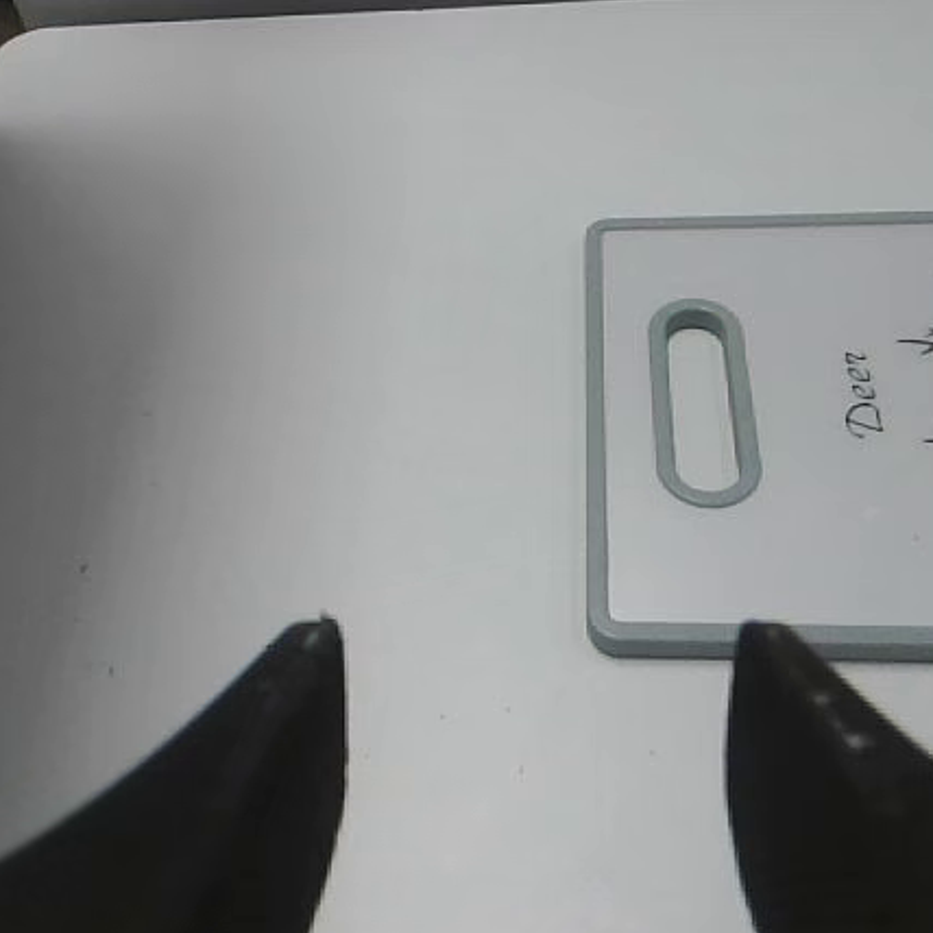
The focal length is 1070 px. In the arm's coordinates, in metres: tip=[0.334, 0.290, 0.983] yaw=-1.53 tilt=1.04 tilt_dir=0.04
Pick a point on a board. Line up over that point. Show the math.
Board: at (794, 561)
Going straight down, the gripper lands: below the picture
Offset right in the picture ≈ 0.098 m
Offset up in the picture ≈ 0.155 m
Picture right, in the arm's axes = (cos(yaw), sin(yaw)) = (cos(-1.53), sin(-1.53)) = (0.041, -0.999)
Picture up, in the arm's axes = (-sin(yaw), cos(yaw)) = (0.999, 0.041)
Move = offset right * picture right + offset up * picture up = 0.098 * (0.041, -0.999) + 0.155 * (0.999, 0.041) = (0.159, -0.092) m
Goal = tip + move = (0.334, 0.290) + (0.159, -0.092) = (0.493, 0.198) m
Distance to move = sqrt(0.159^2 + (-0.092)^2) = 0.184 m
Lined up before the move (within 0.02 m)? 0.184 >= 0.02, so no
